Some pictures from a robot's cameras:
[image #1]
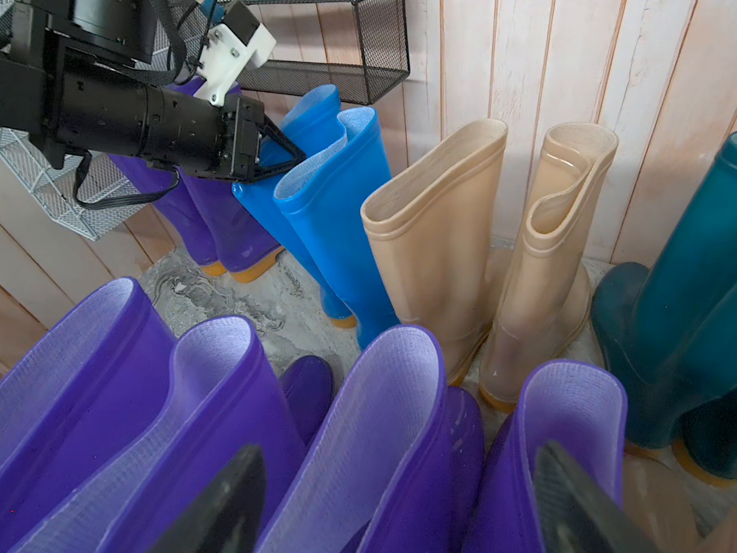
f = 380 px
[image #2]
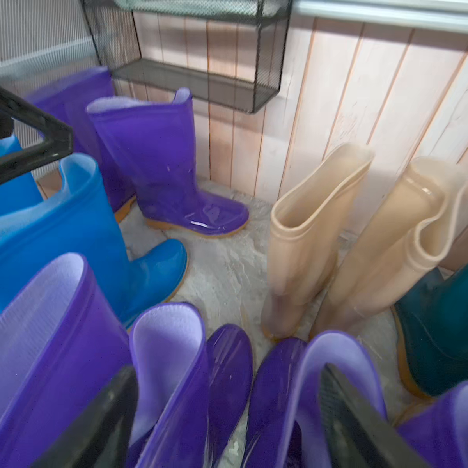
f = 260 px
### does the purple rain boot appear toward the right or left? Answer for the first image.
Right

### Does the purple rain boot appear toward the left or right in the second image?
Left

